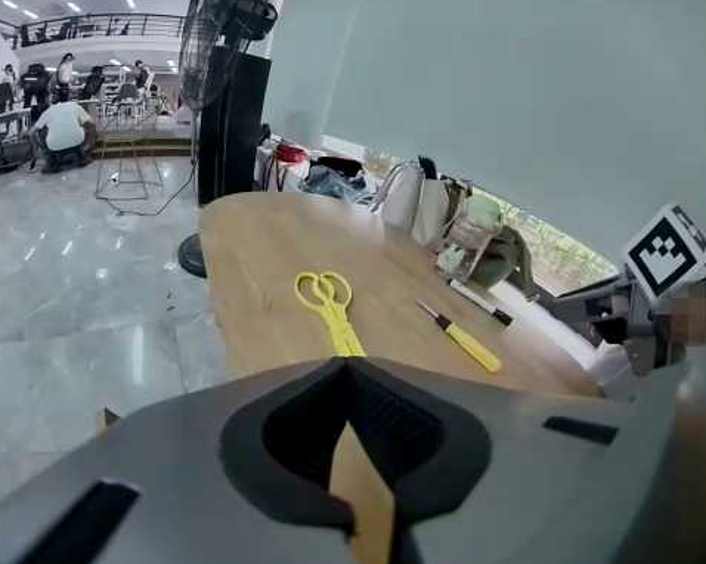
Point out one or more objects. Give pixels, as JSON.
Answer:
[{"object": "drawn blind", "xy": [536, 50]}, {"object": "pedestal fan", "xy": [235, 6]}]

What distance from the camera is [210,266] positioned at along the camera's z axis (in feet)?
0.99

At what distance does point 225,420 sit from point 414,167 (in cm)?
68.2

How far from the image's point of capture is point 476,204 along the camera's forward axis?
1.237 feet

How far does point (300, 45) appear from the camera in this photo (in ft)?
3.85

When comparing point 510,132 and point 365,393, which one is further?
point 510,132

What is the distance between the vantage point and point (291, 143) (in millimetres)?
1517

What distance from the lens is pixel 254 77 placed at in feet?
3.20

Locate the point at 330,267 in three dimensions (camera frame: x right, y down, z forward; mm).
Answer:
(-40, -24, 388)

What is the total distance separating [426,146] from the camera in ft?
2.45

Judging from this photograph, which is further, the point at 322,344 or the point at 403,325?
the point at 403,325

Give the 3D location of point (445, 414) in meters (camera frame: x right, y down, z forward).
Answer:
(0.030, 0.043, 0.066)

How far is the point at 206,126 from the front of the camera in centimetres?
102.9

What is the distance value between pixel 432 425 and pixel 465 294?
40.8cm

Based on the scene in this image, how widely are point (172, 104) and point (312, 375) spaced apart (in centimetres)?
504.9

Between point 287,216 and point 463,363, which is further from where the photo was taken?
point 287,216

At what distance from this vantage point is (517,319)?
408 mm

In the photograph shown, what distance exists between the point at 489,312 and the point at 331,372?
0.40m
